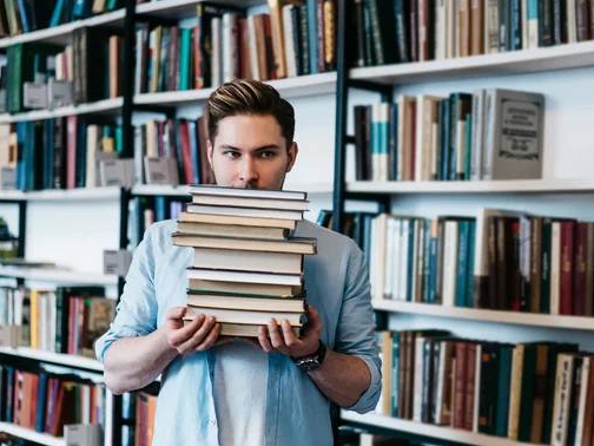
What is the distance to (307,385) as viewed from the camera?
1667 mm

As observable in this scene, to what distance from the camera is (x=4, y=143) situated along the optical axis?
14.2 feet

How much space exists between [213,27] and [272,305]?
2107mm

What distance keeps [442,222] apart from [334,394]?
1.14m

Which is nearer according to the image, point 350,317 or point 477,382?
point 350,317

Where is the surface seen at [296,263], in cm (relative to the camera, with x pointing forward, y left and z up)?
(154, 0, -6)

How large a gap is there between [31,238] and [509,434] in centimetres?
283

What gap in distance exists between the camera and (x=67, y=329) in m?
3.99

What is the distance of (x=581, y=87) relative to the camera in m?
2.71

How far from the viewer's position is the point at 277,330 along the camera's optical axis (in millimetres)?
1509

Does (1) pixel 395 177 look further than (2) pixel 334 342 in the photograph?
Yes

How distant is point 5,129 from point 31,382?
1.12 metres

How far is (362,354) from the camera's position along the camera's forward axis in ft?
5.67

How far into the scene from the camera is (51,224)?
14.9 feet

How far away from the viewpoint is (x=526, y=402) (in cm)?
253

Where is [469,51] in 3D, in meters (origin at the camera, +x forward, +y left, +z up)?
(2.69, -0.47, 0.47)

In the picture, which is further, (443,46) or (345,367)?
(443,46)

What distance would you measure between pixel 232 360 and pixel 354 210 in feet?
5.54

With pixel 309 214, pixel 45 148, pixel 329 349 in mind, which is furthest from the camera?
pixel 45 148

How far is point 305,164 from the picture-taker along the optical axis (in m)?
3.49

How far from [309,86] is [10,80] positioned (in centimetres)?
176

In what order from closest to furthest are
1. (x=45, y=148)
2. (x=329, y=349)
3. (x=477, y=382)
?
(x=329, y=349) → (x=477, y=382) → (x=45, y=148)

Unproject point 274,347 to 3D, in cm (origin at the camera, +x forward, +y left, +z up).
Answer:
(153, 4, -19)
